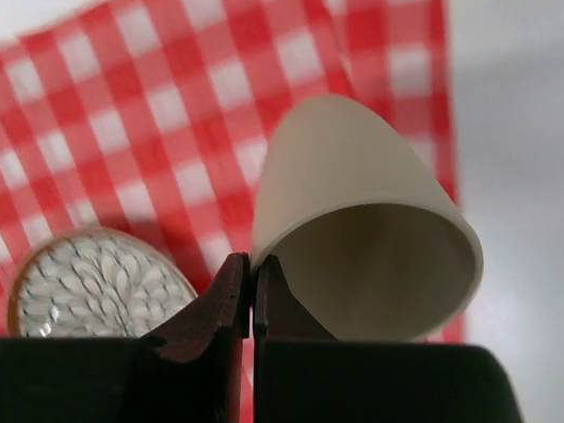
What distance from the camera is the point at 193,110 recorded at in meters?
0.34

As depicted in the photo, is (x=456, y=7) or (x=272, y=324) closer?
(x=272, y=324)

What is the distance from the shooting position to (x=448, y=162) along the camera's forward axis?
31.0 centimetres

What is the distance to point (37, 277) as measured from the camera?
0.37 metres

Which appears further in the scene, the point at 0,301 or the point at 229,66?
the point at 0,301

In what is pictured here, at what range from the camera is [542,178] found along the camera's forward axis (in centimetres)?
30.4

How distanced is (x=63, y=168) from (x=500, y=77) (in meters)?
0.36

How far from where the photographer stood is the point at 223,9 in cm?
31.5

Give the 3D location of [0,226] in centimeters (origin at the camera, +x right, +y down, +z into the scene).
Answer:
(-27.2, 1.4, 39.3)

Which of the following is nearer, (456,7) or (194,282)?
(456,7)

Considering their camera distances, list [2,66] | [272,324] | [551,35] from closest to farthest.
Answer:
[272,324], [551,35], [2,66]

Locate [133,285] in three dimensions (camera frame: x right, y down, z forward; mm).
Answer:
(-134, 66, 374)

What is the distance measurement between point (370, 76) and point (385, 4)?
50 mm

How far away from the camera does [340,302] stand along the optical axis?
0.578 feet

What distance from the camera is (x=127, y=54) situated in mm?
333

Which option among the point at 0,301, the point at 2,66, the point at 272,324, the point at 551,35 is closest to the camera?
the point at 272,324

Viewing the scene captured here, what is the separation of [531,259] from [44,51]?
0.42 metres

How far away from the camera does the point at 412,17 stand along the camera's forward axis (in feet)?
0.97

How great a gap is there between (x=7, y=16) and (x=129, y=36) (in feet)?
0.39

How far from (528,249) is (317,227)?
0.21 meters

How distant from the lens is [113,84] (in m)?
0.34

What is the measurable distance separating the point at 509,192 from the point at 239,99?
21.4 centimetres

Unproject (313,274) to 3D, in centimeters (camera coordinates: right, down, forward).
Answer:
(1.4, 2.8, 18.5)
